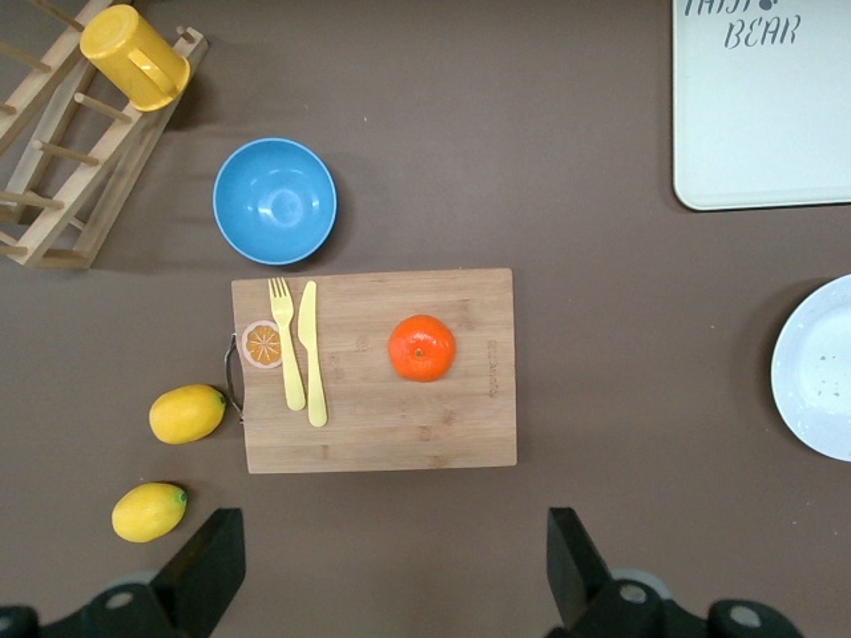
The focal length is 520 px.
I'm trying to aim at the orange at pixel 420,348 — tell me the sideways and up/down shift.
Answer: 0.000 meters to the right; 0.002 meters up
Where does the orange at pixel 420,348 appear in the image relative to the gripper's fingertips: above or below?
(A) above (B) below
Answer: (A)
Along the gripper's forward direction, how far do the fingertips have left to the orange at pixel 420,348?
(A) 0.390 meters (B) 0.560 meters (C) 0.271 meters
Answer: (A)
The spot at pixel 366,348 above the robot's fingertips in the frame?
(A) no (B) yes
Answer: (B)
